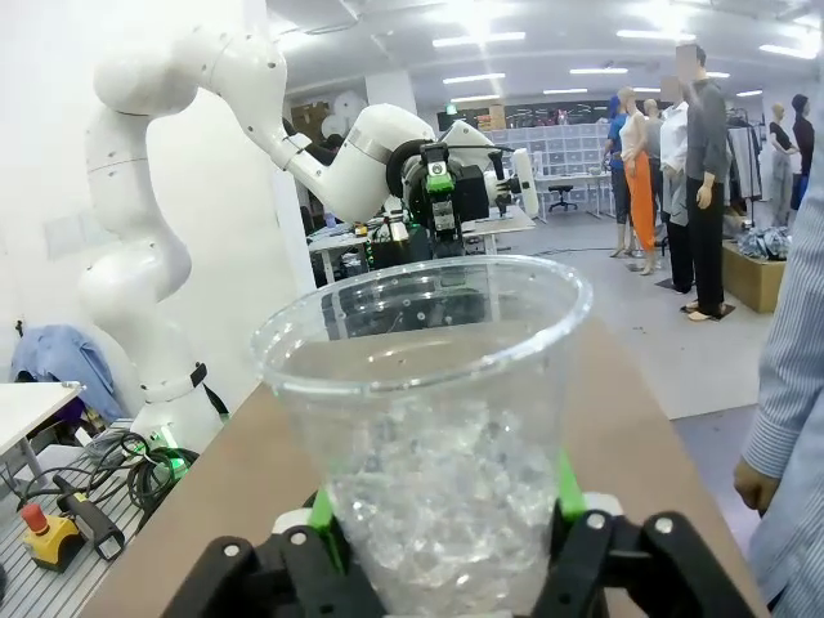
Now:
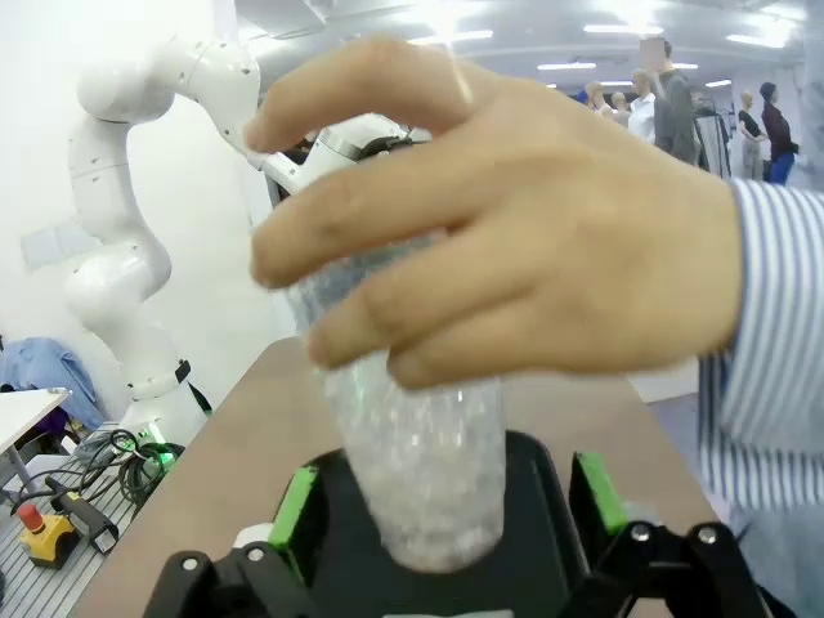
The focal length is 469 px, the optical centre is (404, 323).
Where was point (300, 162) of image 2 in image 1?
[327, 163]
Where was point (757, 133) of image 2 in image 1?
[788, 146]
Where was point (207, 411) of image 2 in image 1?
[224, 415]
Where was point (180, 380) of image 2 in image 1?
[196, 383]
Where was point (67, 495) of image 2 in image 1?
[74, 495]
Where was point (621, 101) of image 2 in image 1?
[652, 107]
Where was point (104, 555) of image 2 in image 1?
[109, 561]
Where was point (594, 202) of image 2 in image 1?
moved
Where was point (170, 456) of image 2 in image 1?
[181, 462]
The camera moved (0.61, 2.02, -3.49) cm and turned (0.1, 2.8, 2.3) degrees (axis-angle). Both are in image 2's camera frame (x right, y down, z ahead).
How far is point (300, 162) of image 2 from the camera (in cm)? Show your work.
Same point in image 1: (327, 163)
Lens distortion: too large to triangulate
Estimated depth ~ 70.2 cm
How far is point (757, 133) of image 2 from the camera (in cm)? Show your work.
Same point in image 1: (788, 146)
Lens distortion: too large to triangulate
Estimated depth ~ 374.3 cm
